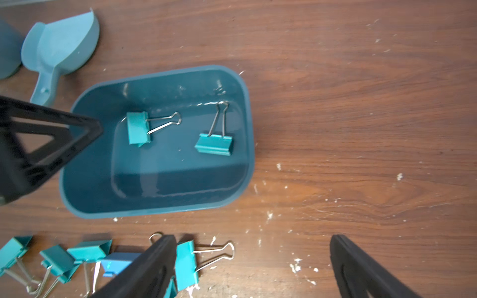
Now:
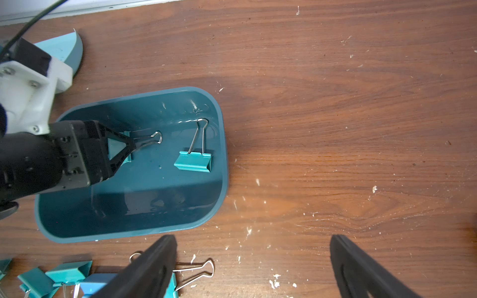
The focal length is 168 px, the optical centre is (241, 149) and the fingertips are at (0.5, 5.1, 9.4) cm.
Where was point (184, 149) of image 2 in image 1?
[204, 131]
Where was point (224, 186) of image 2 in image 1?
[250, 171]
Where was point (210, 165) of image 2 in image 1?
[230, 149]
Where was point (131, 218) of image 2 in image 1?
[151, 198]
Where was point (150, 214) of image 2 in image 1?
[170, 195]
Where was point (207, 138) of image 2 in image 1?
[227, 121]
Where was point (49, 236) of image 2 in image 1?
[74, 211]
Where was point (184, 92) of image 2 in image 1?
[209, 71]
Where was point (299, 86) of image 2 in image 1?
[322, 70]
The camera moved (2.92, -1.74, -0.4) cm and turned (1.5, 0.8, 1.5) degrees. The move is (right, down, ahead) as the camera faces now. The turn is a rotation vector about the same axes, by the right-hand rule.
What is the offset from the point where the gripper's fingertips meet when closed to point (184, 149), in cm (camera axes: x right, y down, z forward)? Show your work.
In image 1: (204, 131)
Lens distortion: small
Without the rotation = (204, 131) rotated by (-1.5, -0.8, -1.5) degrees = (201, 136)
Disparity in x = 201 − 184 = 17 px
Pixels from centre = 201 − 241 = -40 px
Depth = (focal length × move right − pixels from centre × move ahead) ÷ disparity = (168 × 2.92 − (-40) × (-0.4)) ÷ 17 = (490.56 − 16) ÷ 17 = 474.56 ÷ 17 = 27.9 cm
Right of the camera = (x − centre x) × depth ÷ focal length = (184 − 241) × 27.9 ÷ 168 = -9.5 cm
Down from the camera = (y − centre y) × depth ÷ focal length = (149 − 149) × 27.9 ÷ 168 = 0.0 cm
Offset = (right, down, depth) − fingertips = (-9.5, 0.0, 27.9) − (0.5, 5.1, 9.4) = (-10.0, -5.1, 18.5) cm
Between the fingers? no
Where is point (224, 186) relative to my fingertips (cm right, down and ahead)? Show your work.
In image 1: (250, 171)
Lens distortion: small
Without the rotation = (250, 171) rotated by (-1.5, -0.8, -1.5) degrees = (248, 175)
Disparity in x = 248 − 224 = 24 px
Pixels from centre = 248 − 241 = 7 px
Depth = (focal length × move right − pixels from centre × move ahead) ÷ disparity = (168 × 2.92 − 7 × (-0.4)) ÷ 24 = (490.56 − (-2.8)) ÷ 24 = 493.36 ÷ 24 = 20.6 cm
Right of the camera ≈ -2.0 cm
Down from the camera ≈ 4.3 cm
Offset = (right, down, depth) − fingertips = (-2.0, 4.3, 20.6) − (0.5, 5.1, 9.4) = (-2.5, -0.8, 11.2) cm
Between the fingers? no
